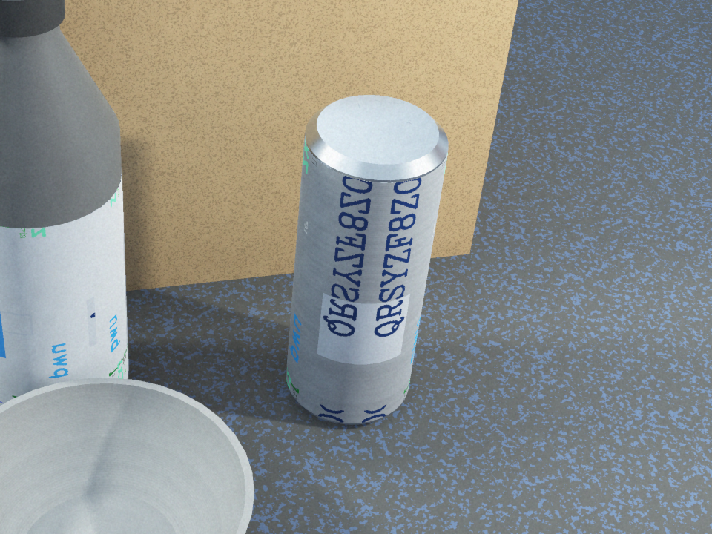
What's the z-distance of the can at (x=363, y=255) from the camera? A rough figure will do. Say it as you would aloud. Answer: Forty-seven centimetres.
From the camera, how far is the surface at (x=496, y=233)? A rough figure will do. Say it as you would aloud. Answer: Sixty-four centimetres.
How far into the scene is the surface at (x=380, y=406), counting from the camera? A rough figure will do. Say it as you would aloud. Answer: Fifty-two centimetres.
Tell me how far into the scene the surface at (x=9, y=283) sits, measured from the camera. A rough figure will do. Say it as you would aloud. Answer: Forty-five centimetres.
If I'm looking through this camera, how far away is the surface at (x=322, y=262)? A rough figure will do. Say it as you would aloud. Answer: Forty-eight centimetres.
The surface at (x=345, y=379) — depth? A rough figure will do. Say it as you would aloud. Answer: Fifty-one centimetres.
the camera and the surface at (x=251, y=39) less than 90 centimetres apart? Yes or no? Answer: Yes.
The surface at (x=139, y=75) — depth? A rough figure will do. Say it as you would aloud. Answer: Fifty-one centimetres.
